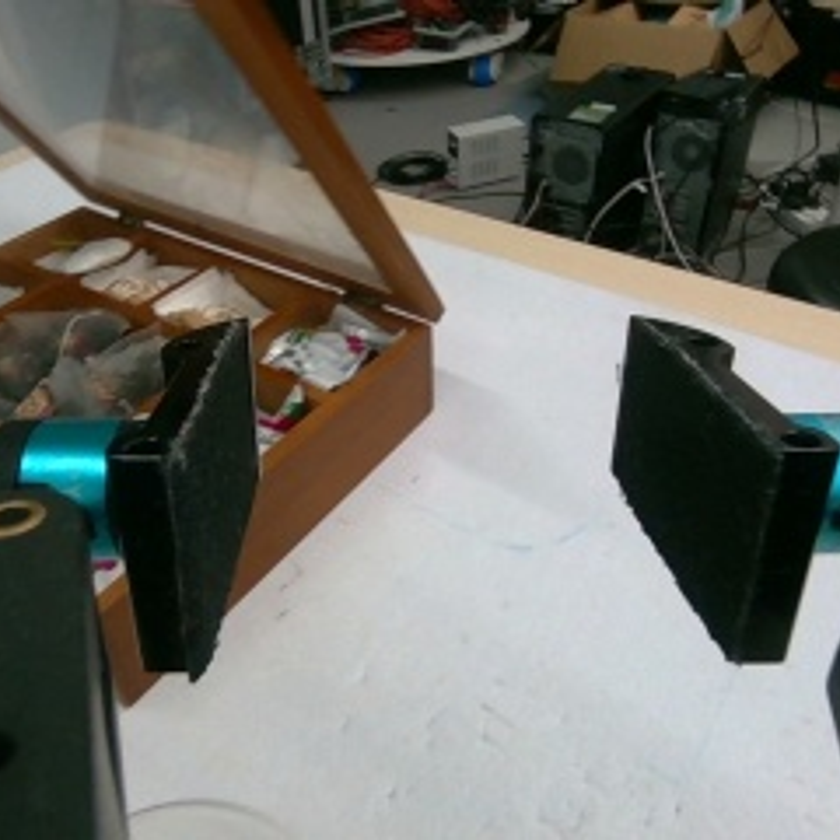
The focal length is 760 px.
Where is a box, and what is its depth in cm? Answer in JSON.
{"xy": [649, 36], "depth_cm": 227.6}
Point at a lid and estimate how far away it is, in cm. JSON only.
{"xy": [152, 96], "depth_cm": 28.5}
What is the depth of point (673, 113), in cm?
162.3
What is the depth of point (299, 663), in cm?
27.8
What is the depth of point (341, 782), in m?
0.244
